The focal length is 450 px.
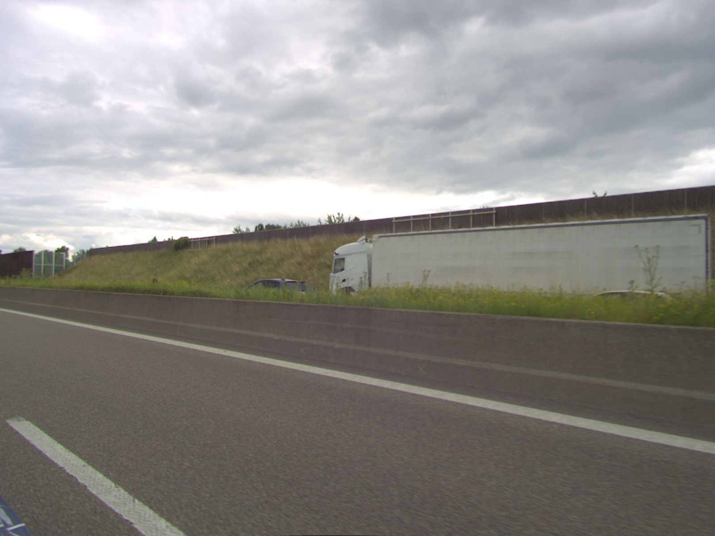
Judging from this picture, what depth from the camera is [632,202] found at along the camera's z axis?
108 feet

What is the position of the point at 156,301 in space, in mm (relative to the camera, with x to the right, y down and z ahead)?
(-5287, 843, 11424)

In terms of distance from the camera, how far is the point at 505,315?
19.3 feet

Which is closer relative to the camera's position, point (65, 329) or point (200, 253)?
point (65, 329)

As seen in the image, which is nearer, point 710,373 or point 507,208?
point 710,373

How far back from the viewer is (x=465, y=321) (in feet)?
20.0

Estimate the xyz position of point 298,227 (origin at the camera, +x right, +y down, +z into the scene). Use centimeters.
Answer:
(-865, -572, 6431)

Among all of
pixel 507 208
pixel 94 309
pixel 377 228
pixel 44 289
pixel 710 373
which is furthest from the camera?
pixel 377 228

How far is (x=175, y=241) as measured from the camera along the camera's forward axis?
70611 millimetres

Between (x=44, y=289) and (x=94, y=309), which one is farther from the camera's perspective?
(x=44, y=289)

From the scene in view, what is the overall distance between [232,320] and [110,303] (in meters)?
6.29

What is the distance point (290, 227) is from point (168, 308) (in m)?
54.7

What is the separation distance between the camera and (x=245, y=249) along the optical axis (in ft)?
189

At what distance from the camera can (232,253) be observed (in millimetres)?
58747

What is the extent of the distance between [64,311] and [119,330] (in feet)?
17.9

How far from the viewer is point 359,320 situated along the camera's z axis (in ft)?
23.3

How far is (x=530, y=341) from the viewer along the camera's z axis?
550cm

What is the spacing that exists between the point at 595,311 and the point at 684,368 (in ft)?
3.98

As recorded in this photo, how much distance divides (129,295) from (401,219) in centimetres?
3480

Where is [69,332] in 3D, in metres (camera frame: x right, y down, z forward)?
(-7.48, 1.62, 11.16)

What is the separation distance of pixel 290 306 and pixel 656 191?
1289 inches

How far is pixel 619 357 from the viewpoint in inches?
193

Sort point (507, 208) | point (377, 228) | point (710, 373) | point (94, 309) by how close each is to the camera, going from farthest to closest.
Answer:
point (377, 228), point (507, 208), point (94, 309), point (710, 373)
